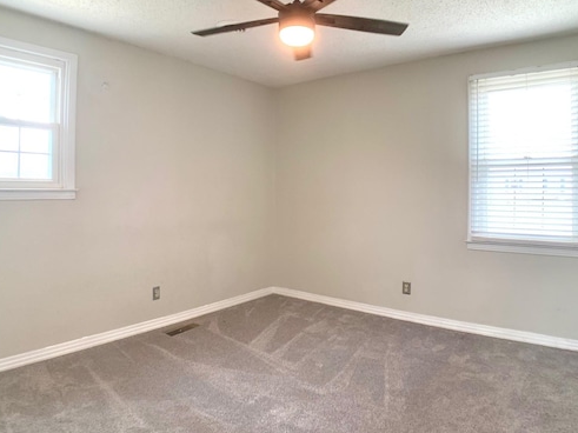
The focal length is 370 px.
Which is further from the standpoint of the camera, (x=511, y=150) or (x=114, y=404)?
(x=511, y=150)

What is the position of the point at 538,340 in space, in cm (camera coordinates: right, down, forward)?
(206, 102, 301)

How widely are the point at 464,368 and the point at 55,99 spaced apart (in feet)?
11.9

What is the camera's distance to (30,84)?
9.34ft

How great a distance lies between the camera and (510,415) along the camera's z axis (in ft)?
6.68

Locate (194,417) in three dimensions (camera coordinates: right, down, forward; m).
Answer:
(-0.51, 1.09, 2.10)

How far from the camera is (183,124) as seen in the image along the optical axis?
3695 mm

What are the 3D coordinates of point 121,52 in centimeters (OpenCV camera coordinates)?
(-142, -141, 324)

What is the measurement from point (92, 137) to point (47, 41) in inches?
28.9

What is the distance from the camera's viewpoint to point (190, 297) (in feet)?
12.5

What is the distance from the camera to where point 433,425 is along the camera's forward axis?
77.7 inches

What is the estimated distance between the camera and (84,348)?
10.0 ft

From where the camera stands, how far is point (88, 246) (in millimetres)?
3117

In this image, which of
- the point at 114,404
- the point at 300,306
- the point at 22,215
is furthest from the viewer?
the point at 300,306

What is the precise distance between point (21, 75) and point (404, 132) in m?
3.21

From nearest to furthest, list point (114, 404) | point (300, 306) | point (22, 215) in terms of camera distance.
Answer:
point (114, 404) → point (22, 215) → point (300, 306)

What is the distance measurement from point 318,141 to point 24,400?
3335 mm

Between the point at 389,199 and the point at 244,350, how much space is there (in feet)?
6.52

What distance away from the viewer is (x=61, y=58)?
291 cm

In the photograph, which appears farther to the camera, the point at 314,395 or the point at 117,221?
the point at 117,221

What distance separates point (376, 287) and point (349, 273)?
340 mm

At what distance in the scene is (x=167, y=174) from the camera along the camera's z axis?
3.59 meters

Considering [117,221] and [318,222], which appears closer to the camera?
[117,221]
